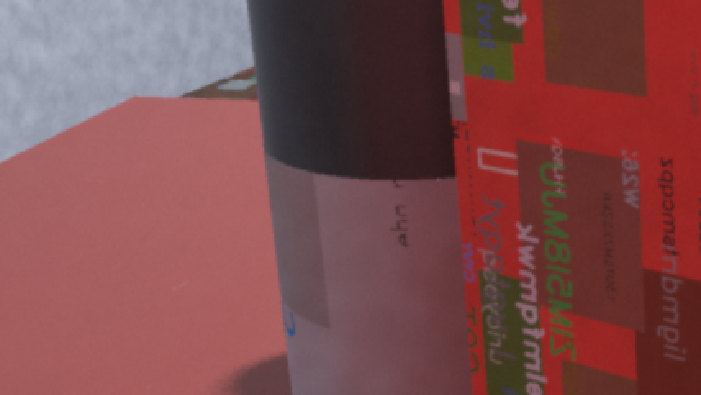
In this image, the depth of the spot at x=619, y=335 is roughly 11.0in.
The estimated depth of the spot at x=572, y=322 from the camera is 11.2in.
In camera coordinates, the spot at x=456, y=359 has a depth of 13.5in.
Checking the spot at x=277, y=171 against the spot at x=675, y=215, the one with less depth is the spot at x=675, y=215.
